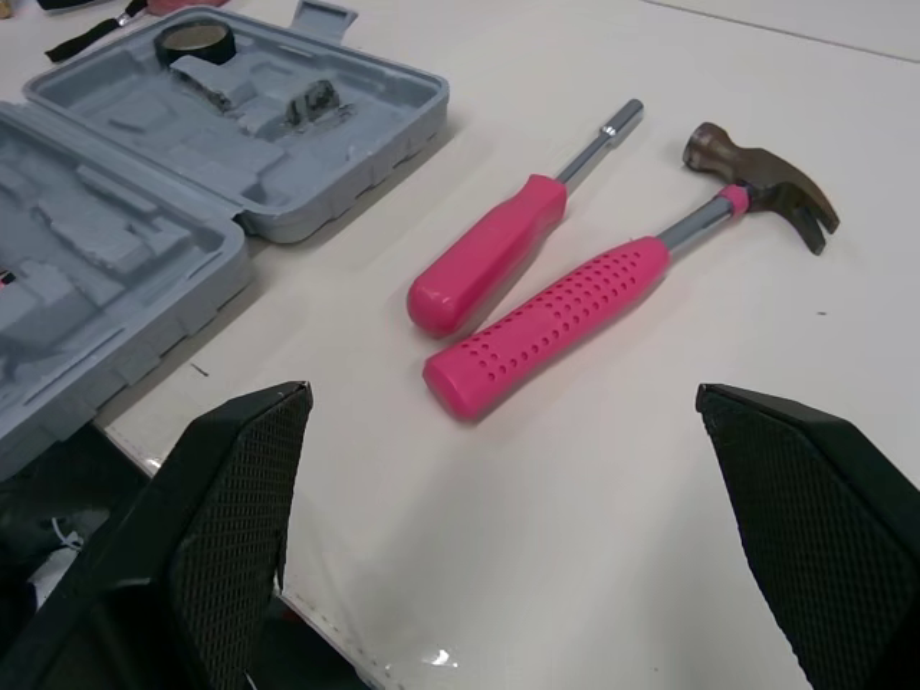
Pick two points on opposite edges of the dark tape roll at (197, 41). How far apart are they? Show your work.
Physical span ≈ 4.5 cm
Endpoints: (154, 43), (235, 41)
Span in the image = √((235 - 154)² + (43 - 41)²) = 81 px
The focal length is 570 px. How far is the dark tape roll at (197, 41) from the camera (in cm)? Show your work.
Depth = focal length · physical span / span in the image = 570 · 4.5 / 81 = 31.7 cm
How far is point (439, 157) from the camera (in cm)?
25.8
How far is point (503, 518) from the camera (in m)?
0.156
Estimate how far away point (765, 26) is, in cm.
31.7
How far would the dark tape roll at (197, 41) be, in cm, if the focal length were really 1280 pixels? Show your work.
Depth = focal length · physical span / span in the image = 1280 · 4.5 / 81 = 71.1 cm
